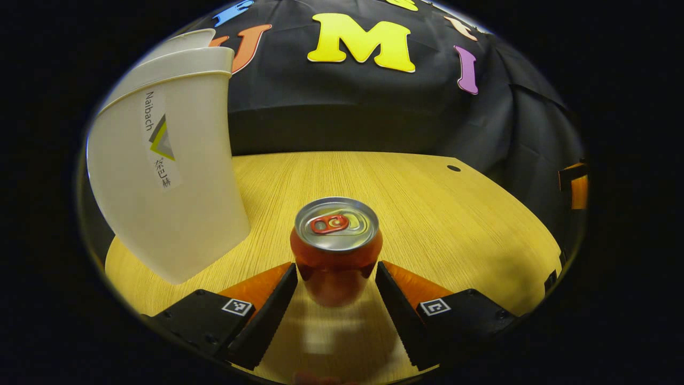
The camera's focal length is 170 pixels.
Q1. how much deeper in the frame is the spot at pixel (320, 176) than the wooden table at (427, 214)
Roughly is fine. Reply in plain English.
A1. by 106 millimetres

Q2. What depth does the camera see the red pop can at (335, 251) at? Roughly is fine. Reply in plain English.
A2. Roughly 94 millimetres.

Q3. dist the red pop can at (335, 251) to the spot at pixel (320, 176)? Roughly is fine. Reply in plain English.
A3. About 314 millimetres apart.

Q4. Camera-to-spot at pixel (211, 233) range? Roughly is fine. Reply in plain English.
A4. 172 millimetres.

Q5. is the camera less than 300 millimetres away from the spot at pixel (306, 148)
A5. No

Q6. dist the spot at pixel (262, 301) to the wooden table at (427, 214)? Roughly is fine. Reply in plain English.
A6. Roughly 296 millimetres.

